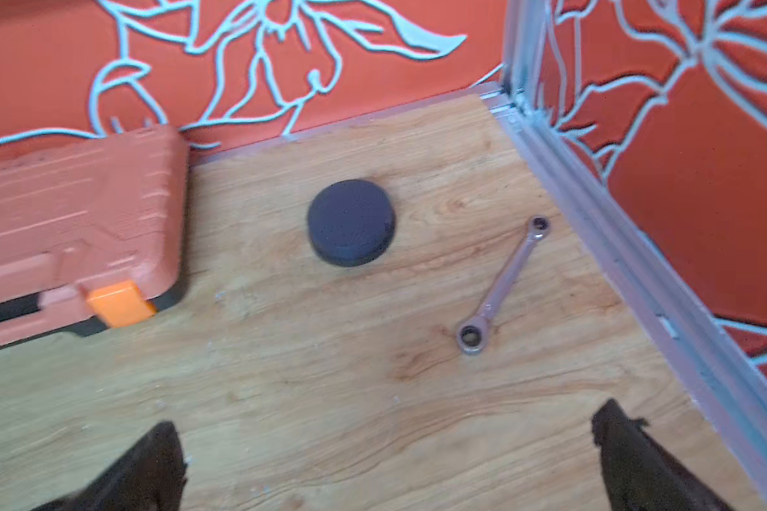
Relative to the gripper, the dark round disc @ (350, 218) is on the left.
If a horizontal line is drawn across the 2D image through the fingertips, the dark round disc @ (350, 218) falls above it.
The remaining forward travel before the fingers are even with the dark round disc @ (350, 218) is 28.1 cm.
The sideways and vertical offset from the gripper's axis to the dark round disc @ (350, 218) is 4.0 cm left and 10.6 cm down.
